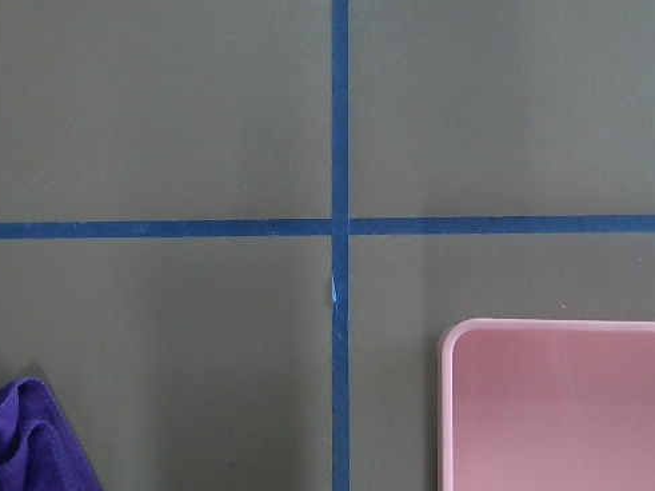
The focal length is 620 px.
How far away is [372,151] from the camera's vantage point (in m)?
0.368

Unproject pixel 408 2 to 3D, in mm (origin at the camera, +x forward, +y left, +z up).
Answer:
(372, -49, 147)

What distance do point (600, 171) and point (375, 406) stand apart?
0.621 ft

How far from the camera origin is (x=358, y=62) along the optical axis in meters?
0.372

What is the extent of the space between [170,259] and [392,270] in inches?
5.28

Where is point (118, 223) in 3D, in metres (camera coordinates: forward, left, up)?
(0.376, 0.128, 0.013)

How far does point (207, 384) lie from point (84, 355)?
0.078 m

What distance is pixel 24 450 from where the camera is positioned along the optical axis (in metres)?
0.354

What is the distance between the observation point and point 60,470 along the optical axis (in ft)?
1.202

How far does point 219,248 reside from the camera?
0.371 meters

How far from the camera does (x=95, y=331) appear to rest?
374mm

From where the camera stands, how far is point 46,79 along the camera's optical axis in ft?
1.258

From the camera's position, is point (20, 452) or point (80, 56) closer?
point (20, 452)

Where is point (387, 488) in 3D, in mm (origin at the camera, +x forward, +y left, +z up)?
(357, -35, -141)

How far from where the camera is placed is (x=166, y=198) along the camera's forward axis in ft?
1.229

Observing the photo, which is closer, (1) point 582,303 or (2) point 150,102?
(1) point 582,303

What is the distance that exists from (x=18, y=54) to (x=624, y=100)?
0.371 m

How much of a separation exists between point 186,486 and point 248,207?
0.170 meters

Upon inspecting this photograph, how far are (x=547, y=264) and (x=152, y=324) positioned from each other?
236mm

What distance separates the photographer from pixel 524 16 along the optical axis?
0.367 meters

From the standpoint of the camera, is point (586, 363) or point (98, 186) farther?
point (98, 186)
